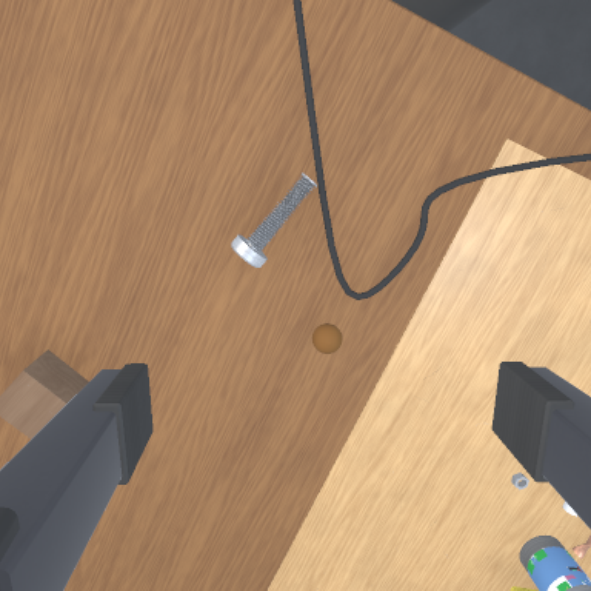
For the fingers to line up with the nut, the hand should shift 23 cm right.
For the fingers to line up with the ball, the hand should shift 3 cm right.
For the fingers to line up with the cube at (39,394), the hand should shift 20 cm left.
